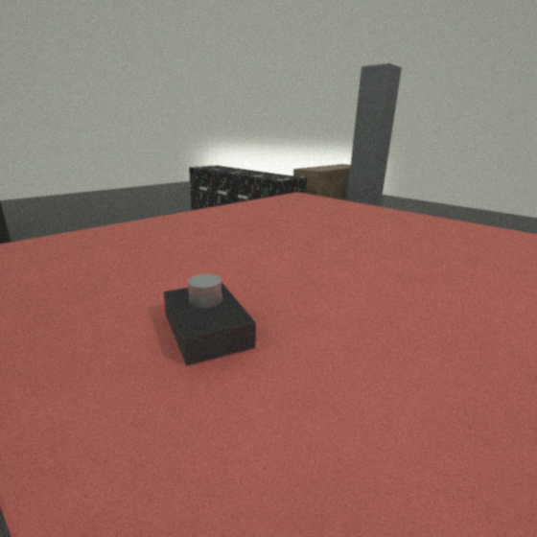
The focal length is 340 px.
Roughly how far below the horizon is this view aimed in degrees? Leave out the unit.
22
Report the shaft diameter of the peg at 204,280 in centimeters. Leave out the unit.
3.2
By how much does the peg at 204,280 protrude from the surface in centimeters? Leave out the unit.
2.2
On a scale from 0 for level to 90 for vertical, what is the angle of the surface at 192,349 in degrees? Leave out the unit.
90
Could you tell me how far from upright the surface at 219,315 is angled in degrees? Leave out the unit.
90
